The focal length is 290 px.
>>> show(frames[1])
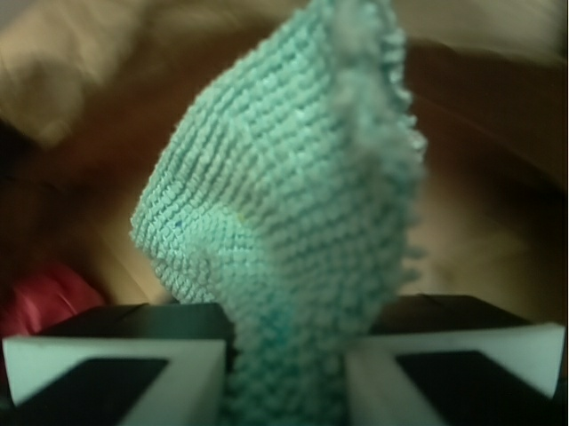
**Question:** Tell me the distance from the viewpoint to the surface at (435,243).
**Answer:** Roughly 13.4 centimetres from the viewpoint.

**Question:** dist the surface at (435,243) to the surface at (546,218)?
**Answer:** About 5.3 centimetres.

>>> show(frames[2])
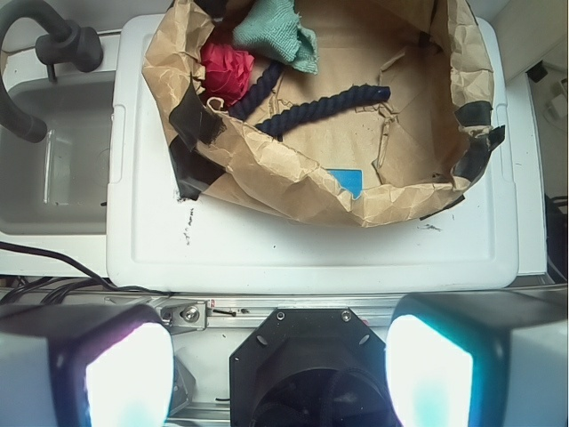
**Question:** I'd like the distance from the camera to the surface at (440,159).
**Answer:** That's 27.7 centimetres.

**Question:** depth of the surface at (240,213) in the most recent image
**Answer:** Roughly 29.8 centimetres.

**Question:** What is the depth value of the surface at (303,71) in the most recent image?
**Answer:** About 27.4 centimetres.

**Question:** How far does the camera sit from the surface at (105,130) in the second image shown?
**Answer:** About 34.8 centimetres.

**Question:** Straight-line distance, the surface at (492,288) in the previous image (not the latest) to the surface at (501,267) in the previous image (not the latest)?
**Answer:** Just about 1.1 centimetres.

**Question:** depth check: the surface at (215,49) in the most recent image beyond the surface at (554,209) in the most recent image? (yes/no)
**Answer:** no

